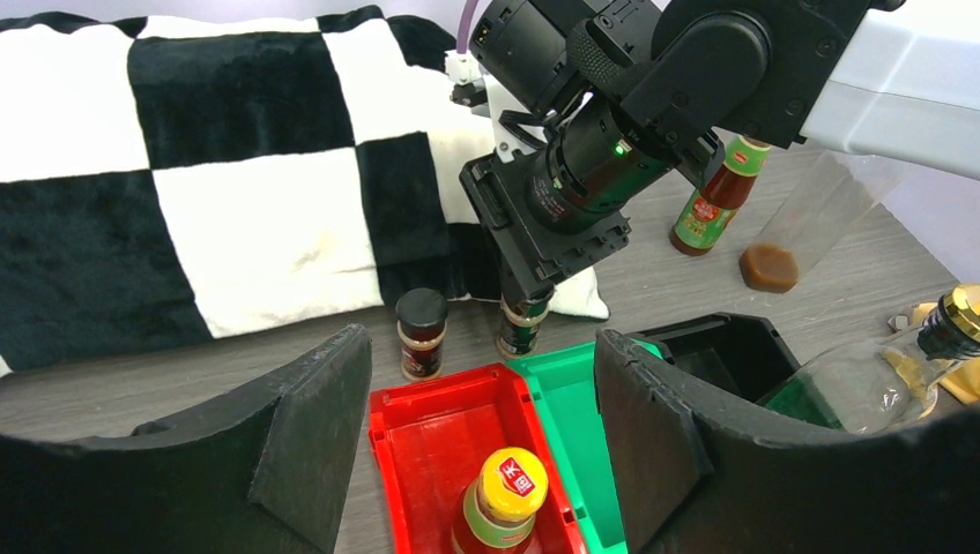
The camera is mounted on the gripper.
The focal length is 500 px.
Right or left: which way to slide the gripper toward the red tray located at column 451, row 418? Left, that's it.
In this image, is the green tray located at column 556, row 372 less than 70 cm from the tips of the fingers? Yep.
What advance is still needed to bring the fingertips level with the red tray located at column 451, row 418? About 11.0 cm.
